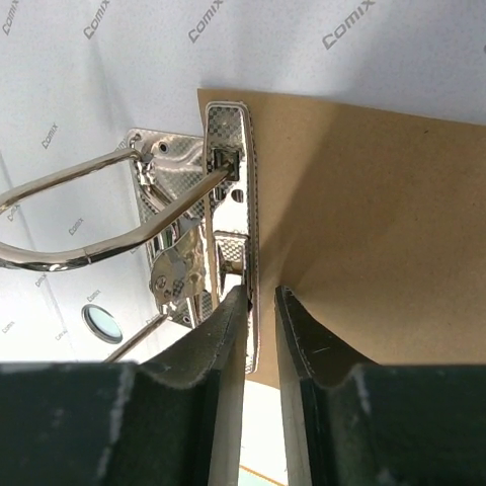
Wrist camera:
Laterally, the brown card sheet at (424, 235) lies away from the gripper tips by 0.05 m right.
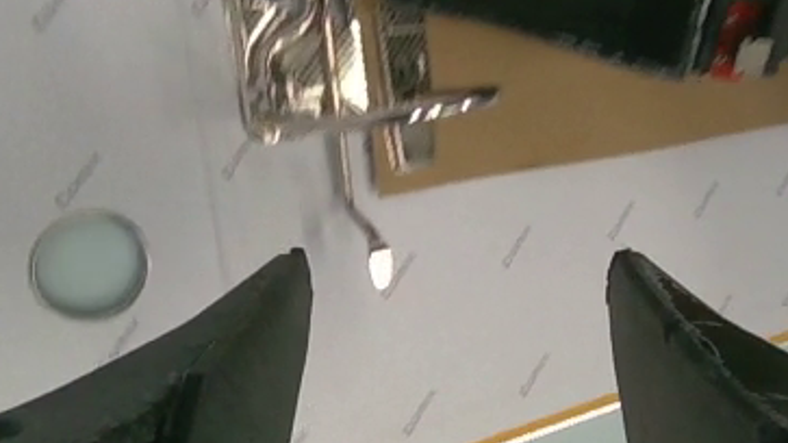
Laterally, the brown card sheet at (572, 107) lies away from the gripper tips by 0.04 m right.
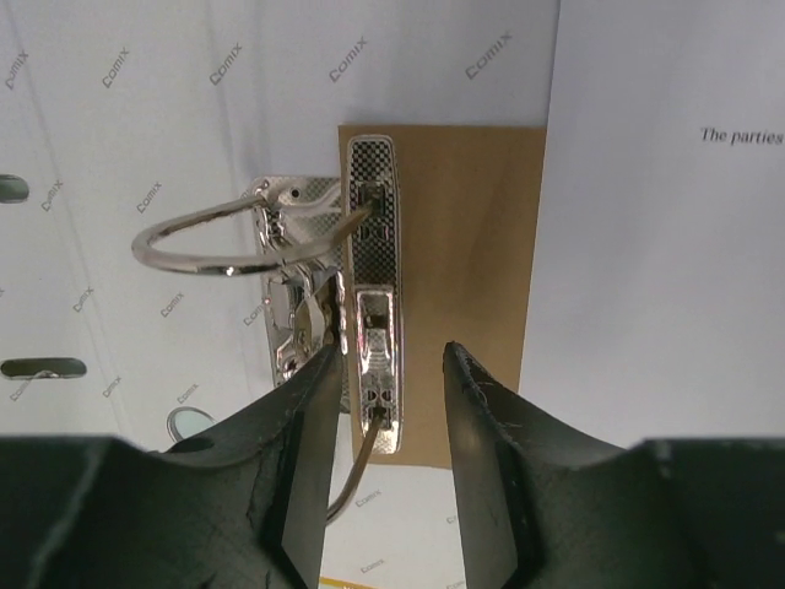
Laterally, the brown card sheet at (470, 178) lies away from the gripper tips by 0.03 m right.
